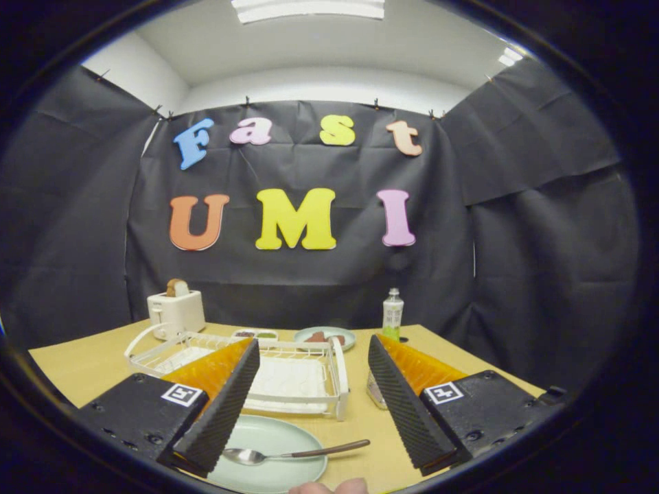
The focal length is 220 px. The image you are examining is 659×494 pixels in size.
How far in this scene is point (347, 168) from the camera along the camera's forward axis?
1.03 meters

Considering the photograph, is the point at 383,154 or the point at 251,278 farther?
the point at 383,154

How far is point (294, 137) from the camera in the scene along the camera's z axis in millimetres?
1018

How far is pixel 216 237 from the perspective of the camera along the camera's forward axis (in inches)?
35.46

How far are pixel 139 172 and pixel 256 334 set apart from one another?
3.876ft

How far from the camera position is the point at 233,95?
40.17 inches

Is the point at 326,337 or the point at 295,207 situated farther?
the point at 295,207

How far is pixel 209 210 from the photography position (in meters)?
0.91

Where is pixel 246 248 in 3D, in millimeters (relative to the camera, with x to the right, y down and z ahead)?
(-361, 7, 914)

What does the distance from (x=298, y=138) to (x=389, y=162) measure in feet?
1.64

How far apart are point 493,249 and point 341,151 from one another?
94.8cm

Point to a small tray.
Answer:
(255,334)

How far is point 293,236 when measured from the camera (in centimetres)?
95.1

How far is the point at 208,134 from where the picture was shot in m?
0.94

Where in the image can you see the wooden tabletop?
[82,363]

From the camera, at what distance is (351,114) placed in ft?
3.57

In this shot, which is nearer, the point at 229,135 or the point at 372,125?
the point at 229,135

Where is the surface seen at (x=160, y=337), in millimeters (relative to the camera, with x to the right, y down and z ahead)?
(-514, 321, 473)

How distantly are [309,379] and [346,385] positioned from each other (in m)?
0.18
